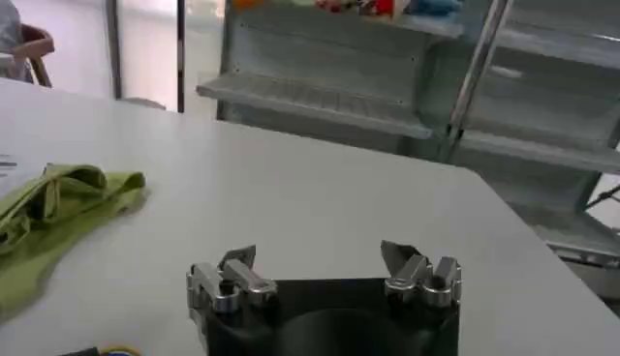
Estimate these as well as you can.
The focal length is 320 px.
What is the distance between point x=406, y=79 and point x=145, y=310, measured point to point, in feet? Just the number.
4.8
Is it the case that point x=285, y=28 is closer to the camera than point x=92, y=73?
Yes.
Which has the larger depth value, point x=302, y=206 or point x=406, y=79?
point x=406, y=79
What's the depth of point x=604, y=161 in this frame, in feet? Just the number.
4.1
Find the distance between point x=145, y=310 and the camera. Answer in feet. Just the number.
0.8
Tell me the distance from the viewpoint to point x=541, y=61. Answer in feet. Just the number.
4.4
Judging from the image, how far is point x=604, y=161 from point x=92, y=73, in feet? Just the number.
8.4
